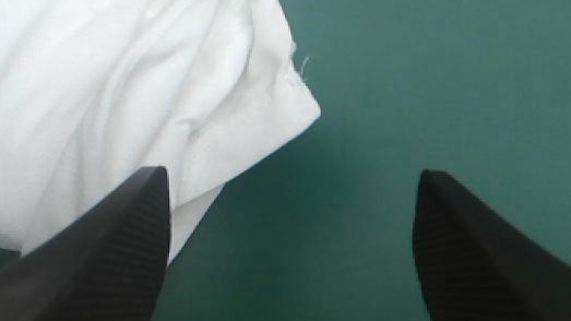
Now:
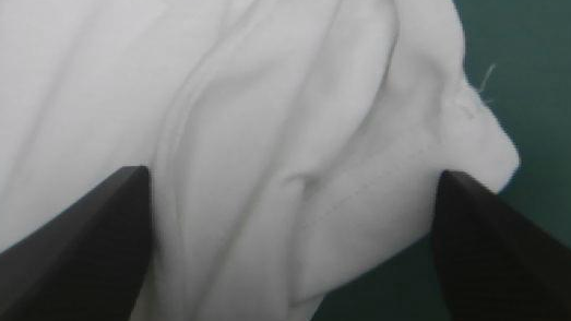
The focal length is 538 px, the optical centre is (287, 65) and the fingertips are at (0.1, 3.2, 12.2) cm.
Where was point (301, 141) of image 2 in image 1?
[188, 98]
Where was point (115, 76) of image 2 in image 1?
[51, 59]
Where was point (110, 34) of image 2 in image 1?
[48, 30]
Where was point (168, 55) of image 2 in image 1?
[93, 45]
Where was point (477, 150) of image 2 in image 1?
[295, 103]
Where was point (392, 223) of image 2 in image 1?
[244, 151]
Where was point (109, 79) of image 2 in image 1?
[47, 61]
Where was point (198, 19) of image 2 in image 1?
[116, 22]
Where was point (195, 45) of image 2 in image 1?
[115, 41]
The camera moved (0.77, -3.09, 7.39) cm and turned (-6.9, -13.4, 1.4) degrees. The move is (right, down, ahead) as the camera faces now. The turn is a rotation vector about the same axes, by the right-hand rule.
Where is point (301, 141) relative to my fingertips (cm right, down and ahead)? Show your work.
In image 1: (188, 98)
Lens distortion: small
With the camera's turn undone = (188, 98) rotated by (6.9, 13.4, -1.4) degrees = (315, 34)
Shift in y = 34 - 141 = -107 px
Pixels from centre = 34 - 65 = -31 px
Depth = (focal length * move down - pixels from centre * move ahead) / shift = (538 * (-3.09) - (-31) * 7.39) / (-107) = (-1662.42 - (-229.09)) / (-107) = -1433.33 / (-107) = 13.4 cm
Right of the camera = (x - centre x) * depth / focal length = (301 - 287) * 13.4 / 538 = 0.3 cm
Down from the camera = (y - centre y) * depth / focal length = (141 - 65) * 13.4 / 538 = 1.9 cm
From the fingertips = (right, down, depth) - fingertips = (0.3, 1.9, 13.4) - (0.1, 3.2, 12.2) = (0.2, -1.3, 1.2) cm
Is that point where the fingertips would close? no
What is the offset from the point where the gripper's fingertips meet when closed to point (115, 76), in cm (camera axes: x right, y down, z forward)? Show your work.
In image 1: (51, 59)
Lens distortion: small
With the camera's turn undone = (51, 59) rotated by (6.9, 13.4, -1.4) degrees = (187, 0)
Shift in y = 0 - 76 = -76 px
Pixels from centre = 0 - 65 = -65 px
Depth = (focal length * move down - pixels from centre * move ahead) / shift = (538 * (-3.09) - (-65) * 7.39) / (-76) = (-1662.42 - (-480.35)) / (-76) = -1182.07 / (-76) = 15.6 cm
Right of the camera = (x - centre x) * depth / focal length = (115 - 287) * 15.6 / 538 = -5.0 cm
Down from the camera = (y - centre y) * depth / focal length = (76 - 65) * 15.6 / 538 = 0.3 cm
From the fingertips = (right, down, depth) - fingertips = (-5.0, 0.3, 15.6) - (0.1, 3.2, 12.2) = (-5.1, -2.9, 3.4) cm
Is that point where the fingertips would close? no
